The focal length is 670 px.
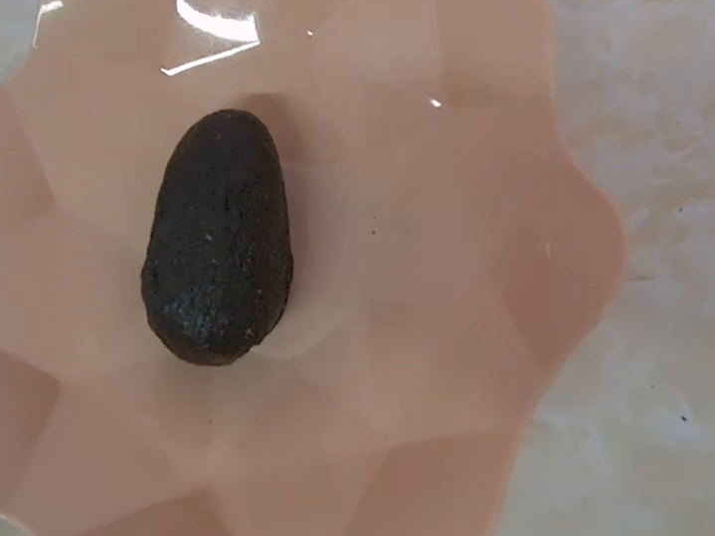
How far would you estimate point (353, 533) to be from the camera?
216 mm

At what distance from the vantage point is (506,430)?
0.696 feet

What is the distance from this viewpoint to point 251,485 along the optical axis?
25.0 cm

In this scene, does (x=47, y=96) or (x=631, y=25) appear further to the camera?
(x=631, y=25)

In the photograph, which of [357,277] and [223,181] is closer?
[223,181]

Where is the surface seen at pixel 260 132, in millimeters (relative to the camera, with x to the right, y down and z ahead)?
(-37, -49, 256)

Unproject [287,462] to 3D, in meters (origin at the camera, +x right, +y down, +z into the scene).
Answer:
(-0.025, 0.066, 0.257)

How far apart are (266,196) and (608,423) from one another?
5.91 inches

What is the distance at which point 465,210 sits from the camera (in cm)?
27.7

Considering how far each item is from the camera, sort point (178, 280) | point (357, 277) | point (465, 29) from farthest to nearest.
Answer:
point (357, 277) > point (465, 29) > point (178, 280)

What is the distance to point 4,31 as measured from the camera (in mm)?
336

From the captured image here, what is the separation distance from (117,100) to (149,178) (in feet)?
0.108

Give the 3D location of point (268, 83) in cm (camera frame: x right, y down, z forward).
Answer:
(-3.9, -7.6, 28.9)

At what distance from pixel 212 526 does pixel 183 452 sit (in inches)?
1.21

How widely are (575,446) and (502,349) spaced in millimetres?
53

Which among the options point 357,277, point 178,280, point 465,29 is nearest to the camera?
point 178,280

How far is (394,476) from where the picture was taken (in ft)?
0.764

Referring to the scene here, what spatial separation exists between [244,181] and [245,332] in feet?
0.164

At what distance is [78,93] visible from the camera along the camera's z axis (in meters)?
0.272

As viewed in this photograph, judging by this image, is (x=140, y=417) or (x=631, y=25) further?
(x=631, y=25)

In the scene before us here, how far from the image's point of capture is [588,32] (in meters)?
0.293

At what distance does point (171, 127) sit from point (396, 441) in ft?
0.504

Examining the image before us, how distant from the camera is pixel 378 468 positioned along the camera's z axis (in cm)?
24.1
